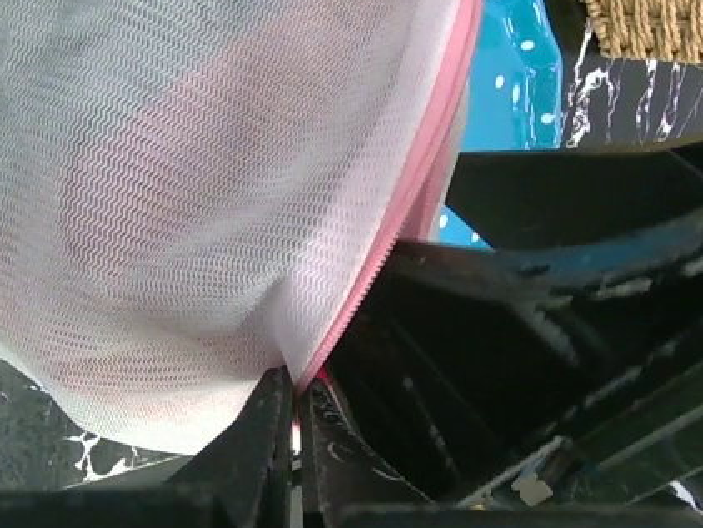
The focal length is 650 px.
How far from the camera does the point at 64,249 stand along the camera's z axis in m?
0.132

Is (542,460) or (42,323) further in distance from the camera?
(42,323)

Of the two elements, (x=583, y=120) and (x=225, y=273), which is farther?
(x=583, y=120)

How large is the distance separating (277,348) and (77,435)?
0.165m

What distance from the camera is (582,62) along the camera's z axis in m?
0.438

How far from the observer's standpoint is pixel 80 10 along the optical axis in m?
0.129

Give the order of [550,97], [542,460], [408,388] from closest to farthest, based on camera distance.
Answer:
[542,460] < [408,388] < [550,97]

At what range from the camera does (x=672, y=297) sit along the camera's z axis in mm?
92

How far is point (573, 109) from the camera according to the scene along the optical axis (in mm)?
449

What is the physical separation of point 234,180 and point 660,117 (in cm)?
51.0

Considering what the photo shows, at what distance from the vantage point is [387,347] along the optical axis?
0.461ft

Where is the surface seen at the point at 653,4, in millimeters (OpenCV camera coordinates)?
(171, -147, 387)

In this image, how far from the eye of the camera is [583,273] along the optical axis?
108 millimetres

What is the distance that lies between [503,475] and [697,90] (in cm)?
56.1

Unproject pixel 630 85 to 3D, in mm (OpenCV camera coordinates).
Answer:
(202, -129, 493)

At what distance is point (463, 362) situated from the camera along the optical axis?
127mm

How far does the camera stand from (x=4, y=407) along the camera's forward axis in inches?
9.17

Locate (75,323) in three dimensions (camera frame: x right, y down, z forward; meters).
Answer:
(-0.061, 0.013, 0.140)

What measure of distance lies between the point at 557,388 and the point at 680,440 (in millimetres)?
20

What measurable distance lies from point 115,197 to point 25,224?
0.074 feet

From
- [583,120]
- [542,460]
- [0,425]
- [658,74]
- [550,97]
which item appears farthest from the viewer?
[658,74]

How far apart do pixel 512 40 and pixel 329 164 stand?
0.888 feet
